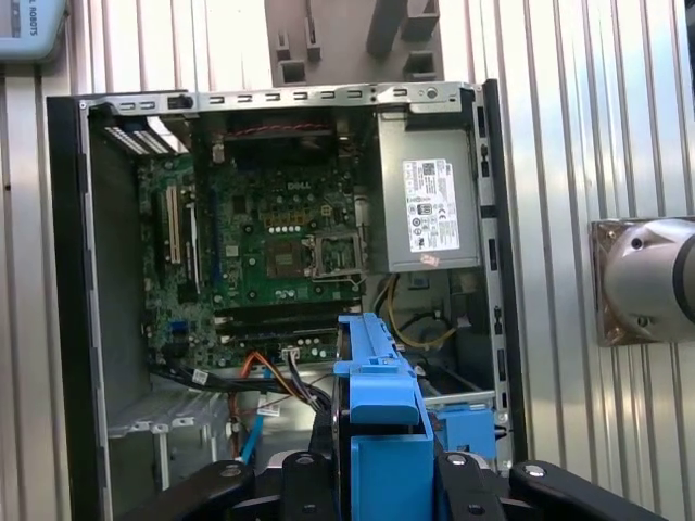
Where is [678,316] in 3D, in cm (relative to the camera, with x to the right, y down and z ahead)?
(35.8, 5.3, 45.8)

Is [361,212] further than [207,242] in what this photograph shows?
Yes

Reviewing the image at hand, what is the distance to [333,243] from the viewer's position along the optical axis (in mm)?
498

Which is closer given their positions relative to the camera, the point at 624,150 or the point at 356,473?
the point at 356,473

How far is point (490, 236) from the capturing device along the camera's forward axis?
35.8cm

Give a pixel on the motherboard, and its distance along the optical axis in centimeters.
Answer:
(273, 232), 49.3 centimeters

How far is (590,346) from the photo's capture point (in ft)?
1.770

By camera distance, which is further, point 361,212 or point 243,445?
point 361,212

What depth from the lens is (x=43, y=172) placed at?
494 mm

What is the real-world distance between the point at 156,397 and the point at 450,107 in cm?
40.0

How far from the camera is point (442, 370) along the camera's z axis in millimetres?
461

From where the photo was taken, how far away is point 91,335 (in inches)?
12.95

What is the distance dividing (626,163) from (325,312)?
17.00 inches

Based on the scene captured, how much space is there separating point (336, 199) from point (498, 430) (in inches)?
11.56

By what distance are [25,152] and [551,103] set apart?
25.17 inches

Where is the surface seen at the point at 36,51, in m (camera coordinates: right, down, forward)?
(-0.338, -0.235, 0.464)

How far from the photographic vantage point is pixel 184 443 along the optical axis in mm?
352

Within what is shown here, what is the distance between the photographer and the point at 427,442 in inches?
4.47
